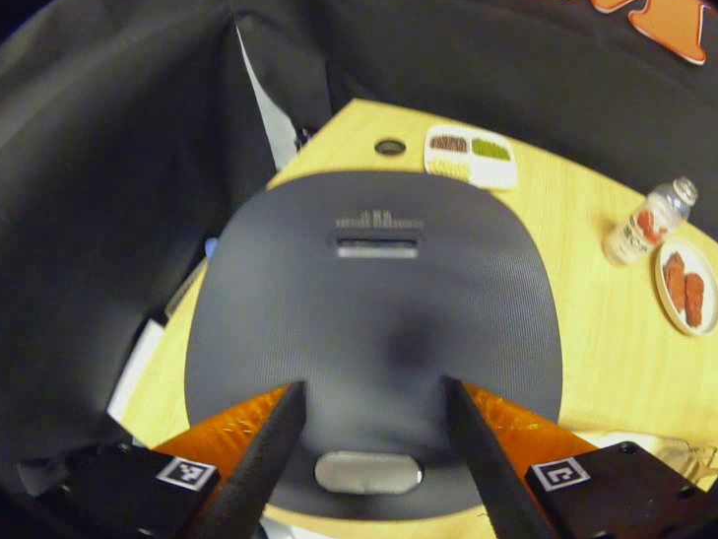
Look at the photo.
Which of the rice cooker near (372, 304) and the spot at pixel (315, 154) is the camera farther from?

That's the spot at pixel (315, 154).

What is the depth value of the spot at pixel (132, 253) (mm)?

Roughly 697 mm from the viewpoint.

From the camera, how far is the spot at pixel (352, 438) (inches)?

5.6 in.

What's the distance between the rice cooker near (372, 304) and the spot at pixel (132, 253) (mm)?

Approximately 816 mm.

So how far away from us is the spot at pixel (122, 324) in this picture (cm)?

About 72.1 cm from the camera.

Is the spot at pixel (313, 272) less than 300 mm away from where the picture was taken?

yes

